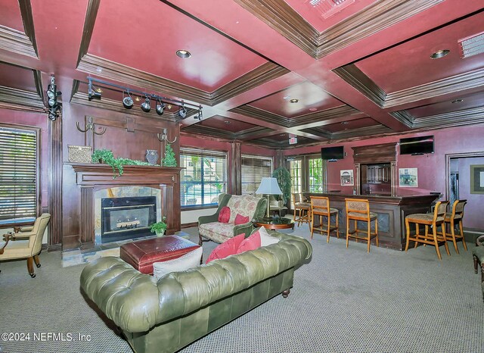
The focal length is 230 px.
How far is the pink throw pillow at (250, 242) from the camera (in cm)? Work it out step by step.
Endpoints: (236, 251), (260, 241)
Real size: about 25.5 cm
Size in the image = sqrt((260 - 236)^2 + (251 - 241)^2) = 26 px
Depth = focal length * real size / size in the image = 230 * 25.5 / 26 = 225.6 cm
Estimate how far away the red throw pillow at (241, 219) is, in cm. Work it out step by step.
Endpoints: (234, 220), (249, 220)
Real size: about 28.7 cm
Size in the image = 249 - 234 = 15 px
Depth = focal length * real size / size in the image = 230 * 28.7 / 15 = 440.1 cm
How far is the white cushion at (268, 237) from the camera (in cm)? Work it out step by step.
Endpoints: (260, 238), (279, 238)
Real size: about 20.3 cm
Size in the image = 279 - 260 = 19 px
Depth = focal length * real size / size in the image = 230 * 20.3 / 19 = 245.7 cm
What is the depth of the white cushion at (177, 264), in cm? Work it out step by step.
Endpoints: (152, 272), (202, 255)
Real size: about 40.8 cm
Size in the image = sqrt((202 - 152)^2 + (272 - 255)^2) = 53 px
Depth = focal length * real size / size in the image = 230 * 40.8 / 53 = 177.1 cm
